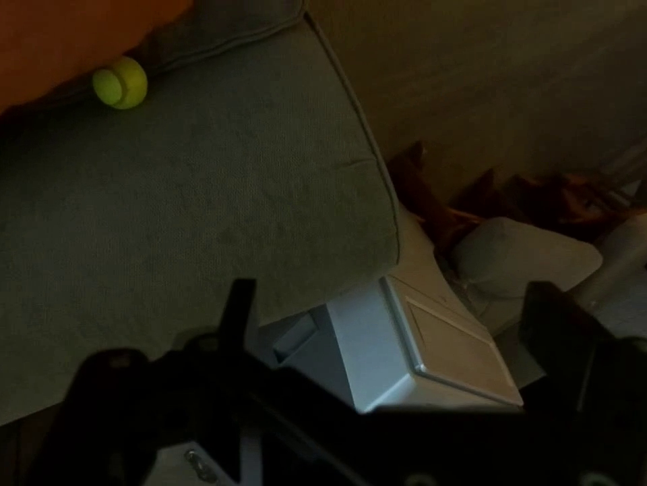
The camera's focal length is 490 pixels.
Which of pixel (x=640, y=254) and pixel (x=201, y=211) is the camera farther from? pixel (x=640, y=254)
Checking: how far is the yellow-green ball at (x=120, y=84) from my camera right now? 21.3 inches
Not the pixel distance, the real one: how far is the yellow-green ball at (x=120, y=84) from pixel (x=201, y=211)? 6.6 inches
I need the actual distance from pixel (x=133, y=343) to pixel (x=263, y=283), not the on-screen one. 6.7 inches
